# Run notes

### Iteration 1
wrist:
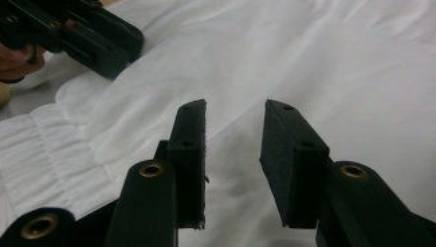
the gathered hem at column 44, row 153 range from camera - 0.233 m.
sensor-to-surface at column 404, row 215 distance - 0.059 m.
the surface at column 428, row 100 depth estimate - 0.184 m.
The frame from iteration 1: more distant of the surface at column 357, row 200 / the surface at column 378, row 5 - The surface at column 378, row 5.
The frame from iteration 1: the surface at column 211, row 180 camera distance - 0.189 m.

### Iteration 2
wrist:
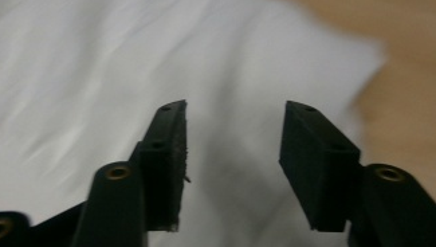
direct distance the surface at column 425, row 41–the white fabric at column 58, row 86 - 0.247 m.
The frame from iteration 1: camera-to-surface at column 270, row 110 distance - 0.100 m.
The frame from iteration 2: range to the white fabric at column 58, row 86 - 0.193 m.
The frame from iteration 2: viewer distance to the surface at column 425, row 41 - 0.195 m.
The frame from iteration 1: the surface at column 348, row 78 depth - 0.210 m.
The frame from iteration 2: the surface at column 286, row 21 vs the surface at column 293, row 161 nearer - The surface at column 293, row 161.
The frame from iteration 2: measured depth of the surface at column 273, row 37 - 0.198 m.
